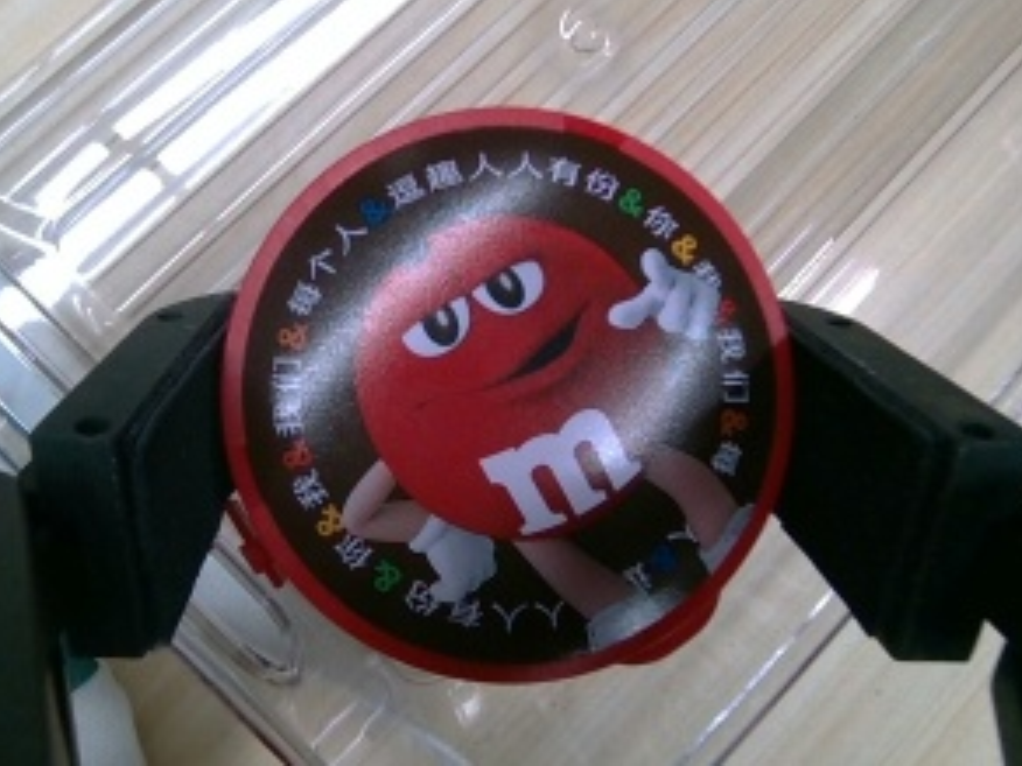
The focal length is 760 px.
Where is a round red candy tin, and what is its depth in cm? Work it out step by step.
Location: (509, 355)
Opposite edges: (225, 395), (789, 395)
Size in the image = 789 - 225 = 564 px
Physical size ≈ 5.5 cm
Distance = focal length · physical size / size in the image = 760 · 5.5 / 564 = 7.4 cm
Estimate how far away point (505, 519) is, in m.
0.071
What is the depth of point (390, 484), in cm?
7.1
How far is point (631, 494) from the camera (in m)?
0.072
